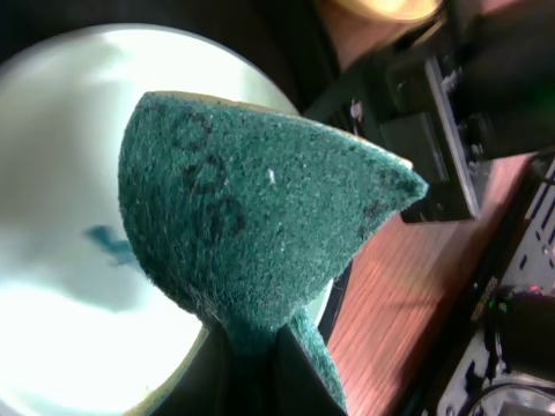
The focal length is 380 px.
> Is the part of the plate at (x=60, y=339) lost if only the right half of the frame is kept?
yes
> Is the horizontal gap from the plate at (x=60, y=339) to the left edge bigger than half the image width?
no
